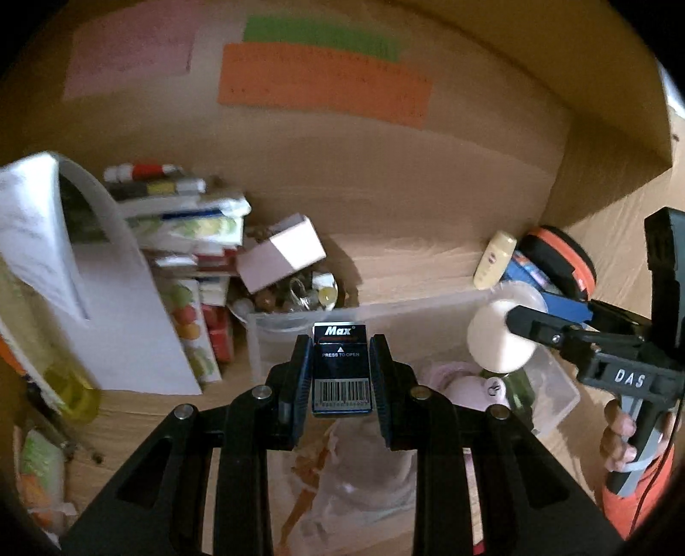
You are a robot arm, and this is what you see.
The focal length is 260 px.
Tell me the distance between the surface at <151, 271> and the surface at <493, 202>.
41.1 cm.

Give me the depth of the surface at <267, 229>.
24.6 cm.

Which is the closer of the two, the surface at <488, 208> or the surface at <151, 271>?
The surface at <151, 271>.

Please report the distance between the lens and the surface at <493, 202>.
33.5 cm.

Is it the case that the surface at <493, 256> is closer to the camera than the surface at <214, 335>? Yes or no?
No.

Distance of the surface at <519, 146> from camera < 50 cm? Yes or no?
Yes.

